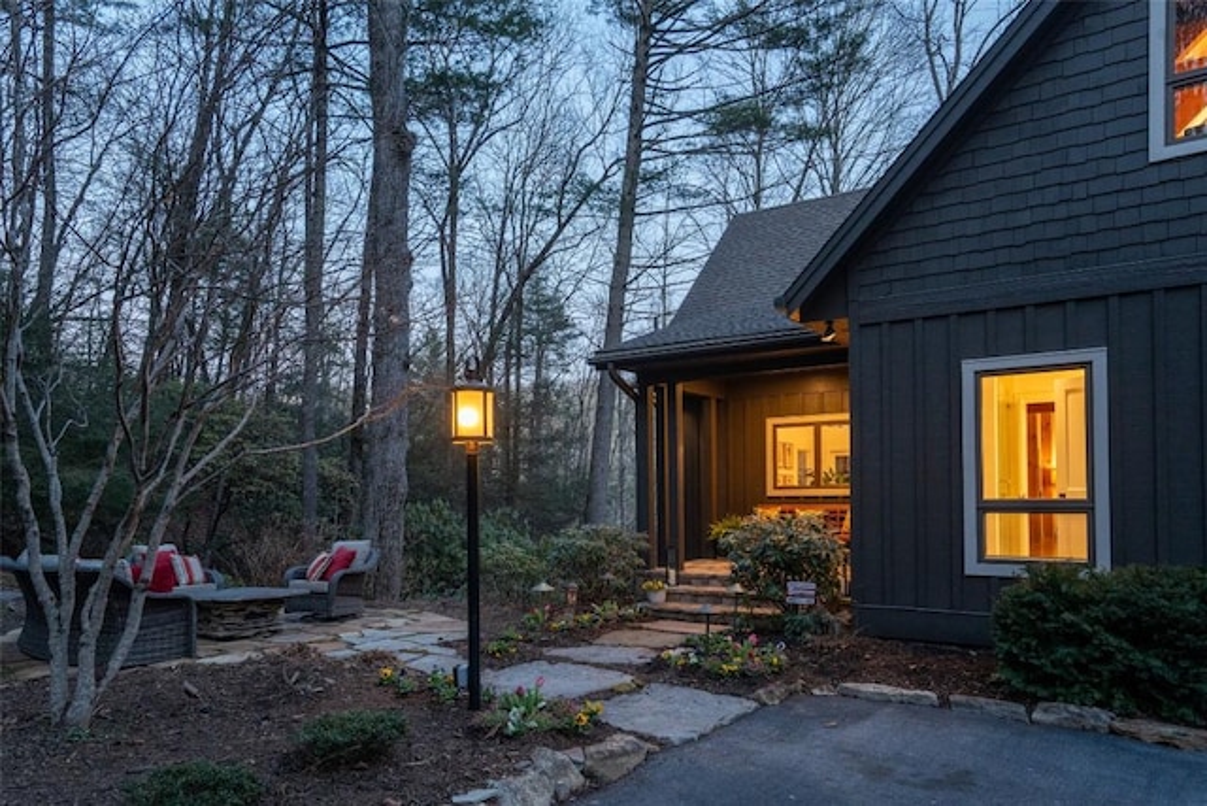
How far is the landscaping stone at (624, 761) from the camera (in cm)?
417.6
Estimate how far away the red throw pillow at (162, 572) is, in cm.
803.9
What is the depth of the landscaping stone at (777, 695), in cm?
547.3
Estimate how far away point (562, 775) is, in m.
3.912
